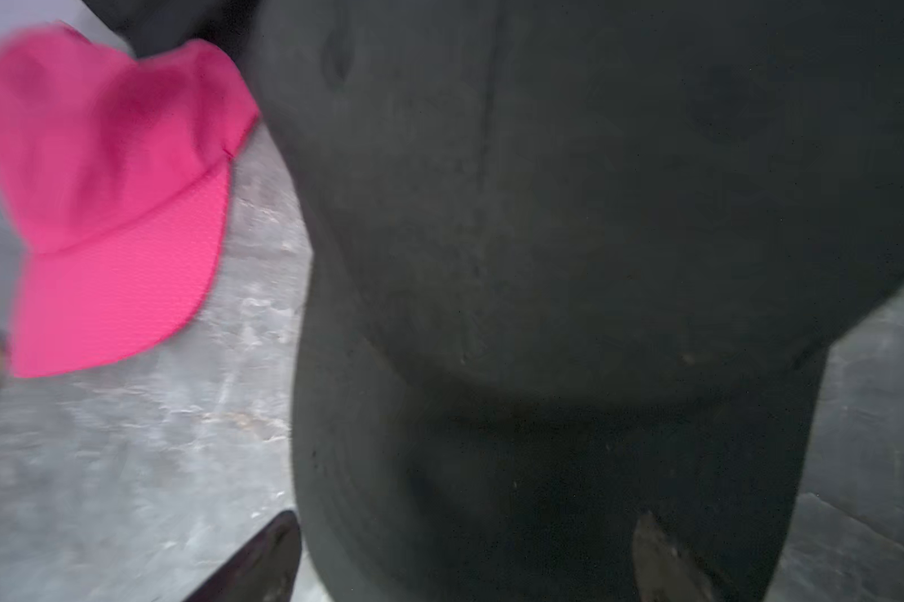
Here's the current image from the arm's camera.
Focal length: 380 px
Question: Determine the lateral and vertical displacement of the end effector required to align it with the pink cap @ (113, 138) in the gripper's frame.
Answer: Left by 19.7 cm / up by 7.9 cm

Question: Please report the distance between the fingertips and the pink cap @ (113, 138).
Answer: About 27.0 cm

